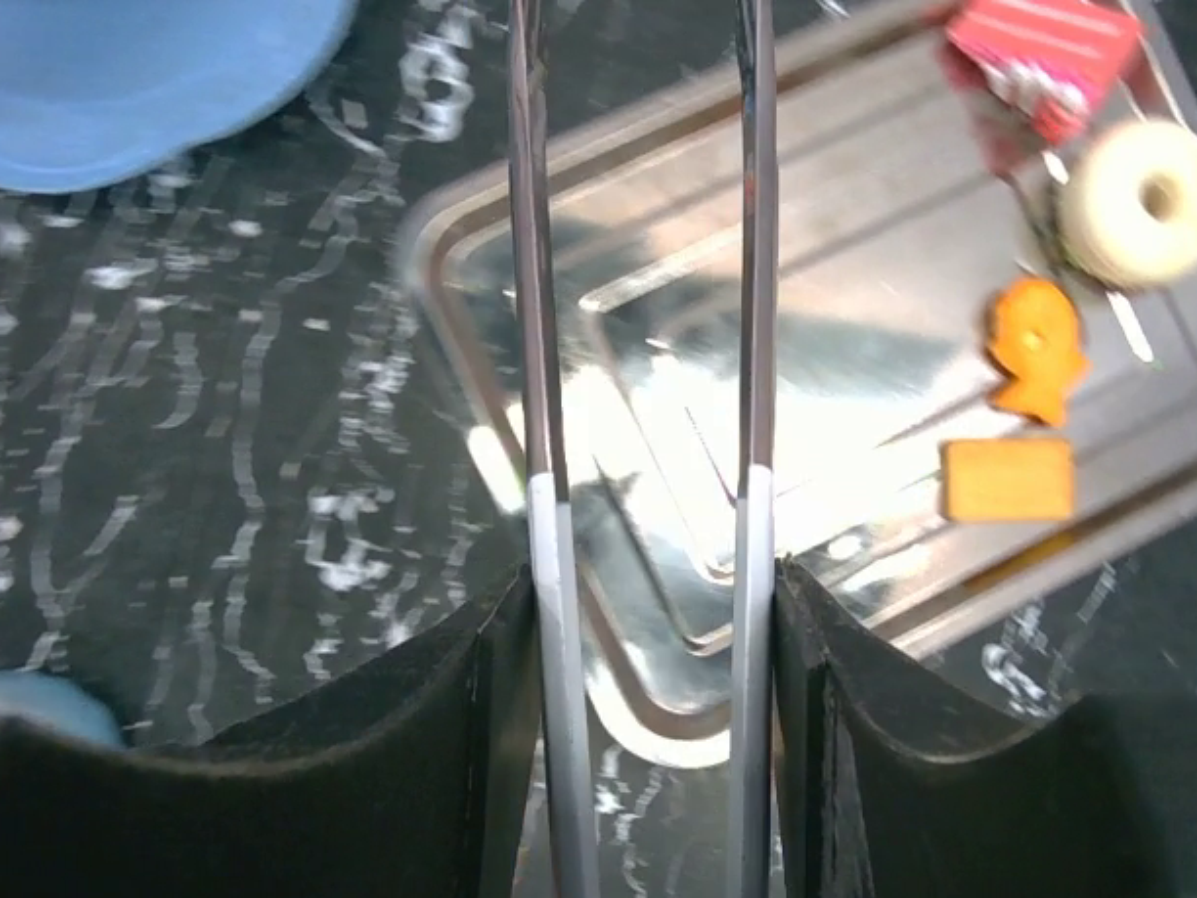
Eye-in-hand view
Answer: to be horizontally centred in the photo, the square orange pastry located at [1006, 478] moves left.
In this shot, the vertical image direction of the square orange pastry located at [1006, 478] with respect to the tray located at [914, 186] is down.
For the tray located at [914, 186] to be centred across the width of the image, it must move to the left.
